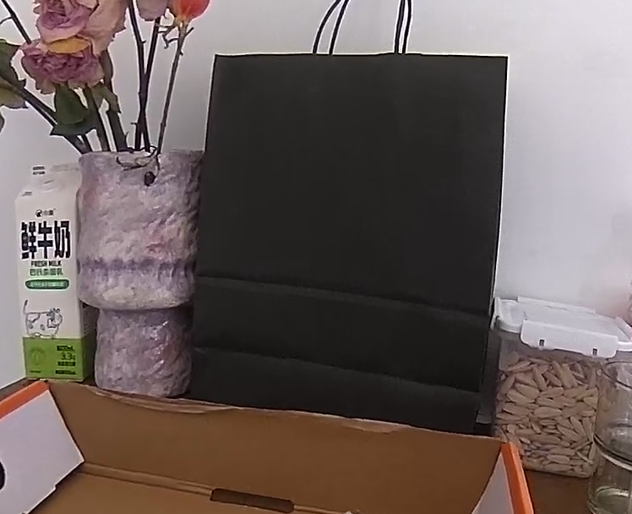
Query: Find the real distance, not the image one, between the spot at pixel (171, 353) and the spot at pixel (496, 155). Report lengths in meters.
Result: 0.348 meters
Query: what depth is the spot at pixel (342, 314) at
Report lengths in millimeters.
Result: 506 millimeters
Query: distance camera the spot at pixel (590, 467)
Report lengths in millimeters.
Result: 458 millimeters
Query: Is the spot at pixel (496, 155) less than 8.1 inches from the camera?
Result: no
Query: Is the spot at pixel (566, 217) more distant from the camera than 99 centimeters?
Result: no
